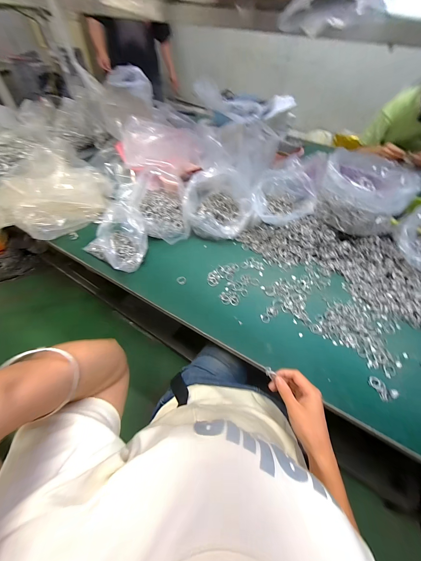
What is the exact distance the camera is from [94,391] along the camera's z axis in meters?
0.25

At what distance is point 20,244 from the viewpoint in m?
1.30

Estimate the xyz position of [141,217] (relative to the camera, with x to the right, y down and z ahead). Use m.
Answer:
(-0.188, -0.170, 0.596)

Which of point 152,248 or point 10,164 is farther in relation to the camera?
point 10,164

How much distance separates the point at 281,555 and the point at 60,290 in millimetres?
1525

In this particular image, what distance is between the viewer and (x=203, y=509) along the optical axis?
17.5 cm

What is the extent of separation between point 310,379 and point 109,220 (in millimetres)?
587

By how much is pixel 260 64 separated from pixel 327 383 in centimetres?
248.7

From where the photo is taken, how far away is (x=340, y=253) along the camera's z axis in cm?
62.1

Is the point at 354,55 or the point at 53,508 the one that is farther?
the point at 354,55

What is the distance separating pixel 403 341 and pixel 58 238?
3.067 feet

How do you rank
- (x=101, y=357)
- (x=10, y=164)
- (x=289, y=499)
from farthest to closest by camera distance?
(x=10, y=164), (x=101, y=357), (x=289, y=499)

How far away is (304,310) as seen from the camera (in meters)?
0.54

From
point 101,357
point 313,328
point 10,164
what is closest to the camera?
point 101,357

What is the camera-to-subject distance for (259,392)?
0.49 m

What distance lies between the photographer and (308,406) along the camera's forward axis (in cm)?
33.8

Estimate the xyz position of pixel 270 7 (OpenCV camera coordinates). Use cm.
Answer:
(11.6, -53.3, 42.8)

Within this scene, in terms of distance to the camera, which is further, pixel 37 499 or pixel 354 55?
pixel 354 55

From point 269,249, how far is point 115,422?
561 millimetres

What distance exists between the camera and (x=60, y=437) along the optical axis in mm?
203

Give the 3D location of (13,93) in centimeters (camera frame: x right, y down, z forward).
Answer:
(-162.4, -154.5, 179.5)

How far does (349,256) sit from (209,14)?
0.69 meters

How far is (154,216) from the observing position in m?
0.67
